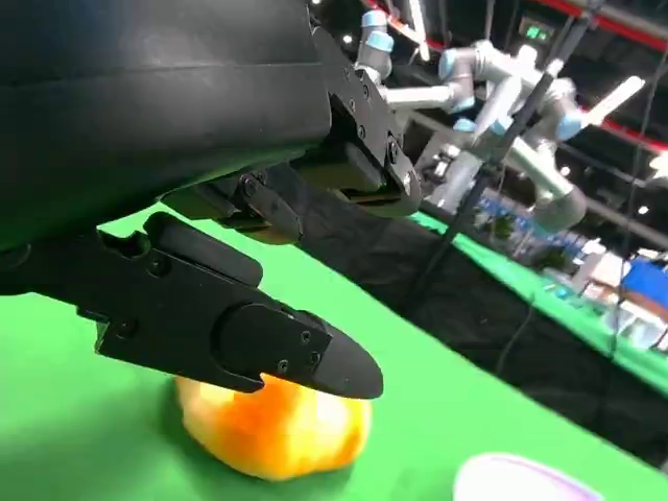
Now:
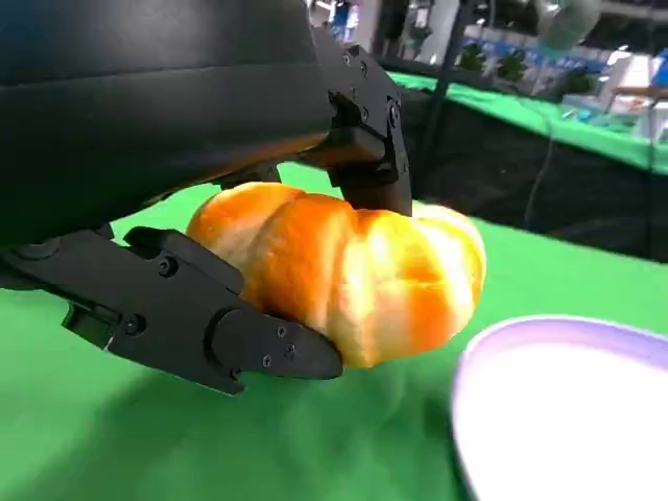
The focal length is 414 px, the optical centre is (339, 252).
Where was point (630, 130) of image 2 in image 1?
[599, 318]
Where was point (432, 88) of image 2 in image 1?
[441, 231]
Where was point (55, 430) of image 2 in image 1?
[149, 439]
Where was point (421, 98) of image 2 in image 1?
[430, 236]
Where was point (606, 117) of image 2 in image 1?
[580, 300]
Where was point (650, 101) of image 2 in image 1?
[618, 298]
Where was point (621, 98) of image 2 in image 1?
[593, 287]
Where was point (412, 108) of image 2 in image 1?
[421, 242]
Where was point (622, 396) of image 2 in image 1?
out of view
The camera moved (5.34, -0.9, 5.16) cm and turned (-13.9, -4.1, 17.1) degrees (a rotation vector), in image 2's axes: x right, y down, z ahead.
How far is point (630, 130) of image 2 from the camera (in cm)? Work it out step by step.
Same point in image 1: (599, 318)
Lens distortion: small
With the camera's turn undone = (599, 318) rotated by (13.9, 4.1, -17.1) degrees = (639, 130)
Shift in x = 639 - 630 = 9 px, too small to triangulate
Depth: about 81.3 cm
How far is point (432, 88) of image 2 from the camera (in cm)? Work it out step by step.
Same point in image 1: (441, 231)
Lens distortion: small
With the camera's turn undone = (441, 231) rotated by (13.9, 4.1, -17.1) degrees = (452, 90)
Shift in x = 452 - 432 = 20 px
Pixels from centre = 452 - 339 = 113 px
Depth = (focal length * move right - pixels from centre * move ahead) / shift = (414 * 5.34 - 113 * 5.16) / 20 = (2210.76 - 583.08) / 20 = 1627.68 / 20 = 81.4 cm
